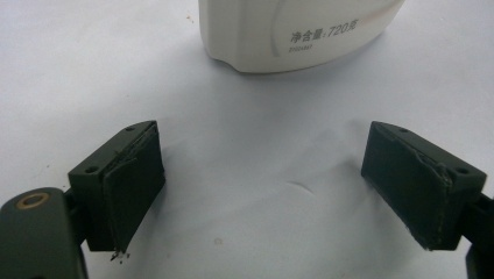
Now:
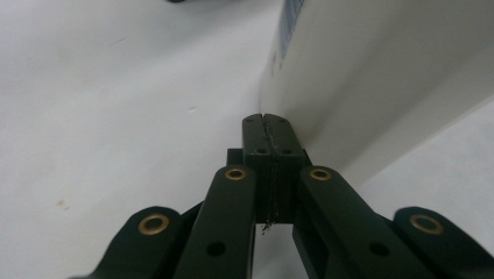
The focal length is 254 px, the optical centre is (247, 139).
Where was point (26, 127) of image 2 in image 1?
out of view
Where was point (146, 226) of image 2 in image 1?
on the gripper
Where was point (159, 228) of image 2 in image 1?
on the gripper
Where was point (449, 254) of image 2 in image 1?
on the gripper
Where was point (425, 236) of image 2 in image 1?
on the gripper
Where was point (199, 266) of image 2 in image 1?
on the gripper
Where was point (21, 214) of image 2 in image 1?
[156, 19]
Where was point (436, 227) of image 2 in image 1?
on the gripper
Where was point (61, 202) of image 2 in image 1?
[185, 18]
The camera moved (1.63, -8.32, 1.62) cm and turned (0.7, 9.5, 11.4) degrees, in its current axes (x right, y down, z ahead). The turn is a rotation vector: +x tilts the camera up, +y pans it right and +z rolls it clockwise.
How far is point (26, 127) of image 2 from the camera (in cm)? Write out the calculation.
In image 1: out of view, so can't triangulate
Depth by eye ~ 12.7 cm
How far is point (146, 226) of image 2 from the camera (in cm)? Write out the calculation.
In image 1: it moves with the camera, so can't triangulate
Depth by eye ~ 6.0 cm
